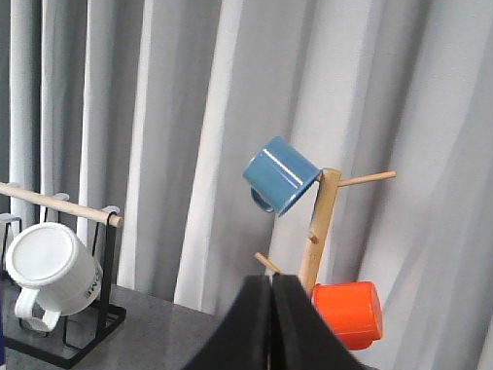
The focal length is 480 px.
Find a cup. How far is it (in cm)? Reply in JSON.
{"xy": [54, 269], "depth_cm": 51.6}
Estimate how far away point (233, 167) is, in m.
0.687
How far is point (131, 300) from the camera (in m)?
0.743
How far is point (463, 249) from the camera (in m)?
0.622
